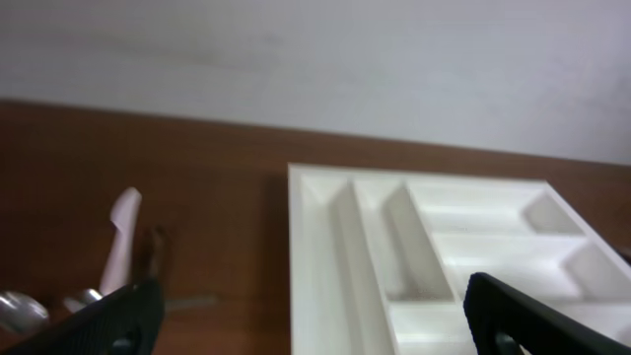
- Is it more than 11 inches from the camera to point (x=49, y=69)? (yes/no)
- yes
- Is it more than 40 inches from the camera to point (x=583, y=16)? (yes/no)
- no
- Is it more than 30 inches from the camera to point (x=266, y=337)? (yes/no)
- no
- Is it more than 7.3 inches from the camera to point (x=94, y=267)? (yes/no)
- yes
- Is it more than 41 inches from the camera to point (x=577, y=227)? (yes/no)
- no
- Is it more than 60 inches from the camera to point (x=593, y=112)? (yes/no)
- no
